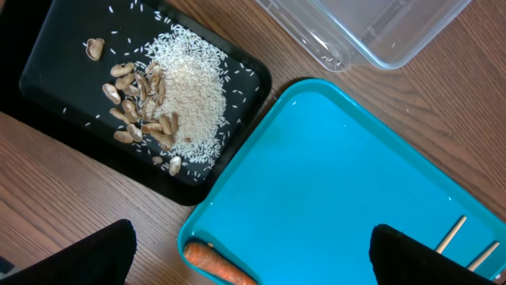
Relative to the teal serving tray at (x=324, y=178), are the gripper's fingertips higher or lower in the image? lower
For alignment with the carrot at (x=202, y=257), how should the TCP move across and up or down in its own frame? left: 7 cm / down: 21 cm
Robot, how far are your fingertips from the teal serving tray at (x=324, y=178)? about 26 cm
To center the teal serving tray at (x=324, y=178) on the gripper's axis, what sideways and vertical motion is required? right: 9 cm / down: 12 cm
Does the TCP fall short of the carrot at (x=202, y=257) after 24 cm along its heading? no
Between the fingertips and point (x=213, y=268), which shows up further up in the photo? the fingertips
